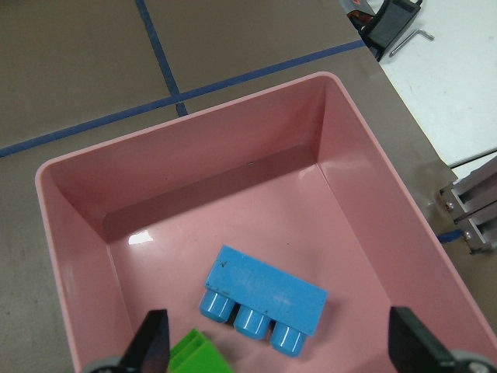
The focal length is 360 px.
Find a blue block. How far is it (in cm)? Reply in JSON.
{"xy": [268, 294], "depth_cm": 29.2}
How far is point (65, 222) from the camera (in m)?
0.265
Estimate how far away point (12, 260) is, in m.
0.336
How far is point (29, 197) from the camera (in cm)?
36.0
